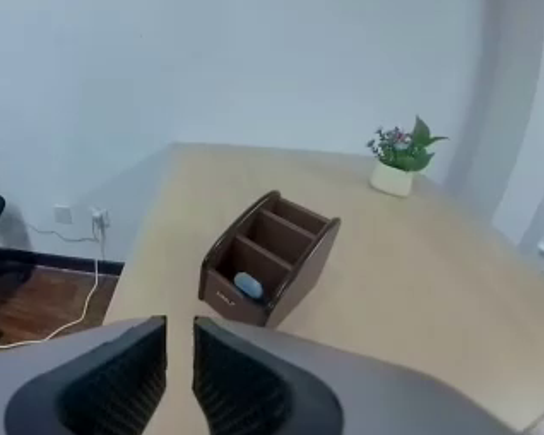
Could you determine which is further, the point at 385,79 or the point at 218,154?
the point at 385,79

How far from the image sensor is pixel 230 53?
0.783 metres

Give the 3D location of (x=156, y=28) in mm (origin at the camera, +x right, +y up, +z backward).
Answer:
(-345, 634, -665)

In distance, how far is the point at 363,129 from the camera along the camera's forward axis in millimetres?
1067

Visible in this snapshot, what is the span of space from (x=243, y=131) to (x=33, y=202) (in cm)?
101.1

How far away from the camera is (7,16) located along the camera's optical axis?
432mm

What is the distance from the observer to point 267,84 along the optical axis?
0.876m

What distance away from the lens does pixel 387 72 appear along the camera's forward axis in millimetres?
963

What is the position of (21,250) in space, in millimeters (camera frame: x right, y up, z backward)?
(-1283, -223, -944)

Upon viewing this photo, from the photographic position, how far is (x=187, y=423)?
0.203 m

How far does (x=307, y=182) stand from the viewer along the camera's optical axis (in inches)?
29.79

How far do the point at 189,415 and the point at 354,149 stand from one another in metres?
1.097

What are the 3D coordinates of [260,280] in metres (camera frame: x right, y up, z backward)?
(-0.012, -0.074, -0.312)

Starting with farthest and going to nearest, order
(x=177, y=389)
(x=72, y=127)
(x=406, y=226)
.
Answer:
(x=72, y=127) → (x=406, y=226) → (x=177, y=389)

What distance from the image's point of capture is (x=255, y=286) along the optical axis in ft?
0.920

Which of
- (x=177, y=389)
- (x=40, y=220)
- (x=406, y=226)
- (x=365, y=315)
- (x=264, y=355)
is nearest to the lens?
(x=264, y=355)

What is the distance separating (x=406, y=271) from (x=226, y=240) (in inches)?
13.94

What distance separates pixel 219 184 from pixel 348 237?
12.81 inches

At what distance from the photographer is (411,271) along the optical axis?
48.6cm

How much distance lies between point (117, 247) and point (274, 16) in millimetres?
1184

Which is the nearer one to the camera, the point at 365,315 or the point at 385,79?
the point at 365,315

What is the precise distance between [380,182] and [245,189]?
0.417 m

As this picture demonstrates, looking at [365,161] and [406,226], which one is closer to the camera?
[406,226]
